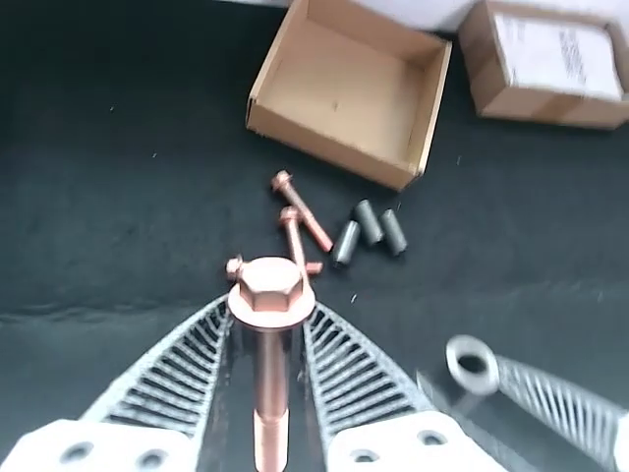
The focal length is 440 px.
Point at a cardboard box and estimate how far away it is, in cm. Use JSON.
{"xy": [334, 147], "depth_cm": 37.2}
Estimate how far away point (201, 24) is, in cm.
40.5
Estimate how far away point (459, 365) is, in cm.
36.2
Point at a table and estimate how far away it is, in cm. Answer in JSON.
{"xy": [119, 147], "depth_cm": 34.3}
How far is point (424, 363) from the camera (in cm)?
35.4
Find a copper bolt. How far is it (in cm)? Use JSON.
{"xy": [270, 291], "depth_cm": 11.5}
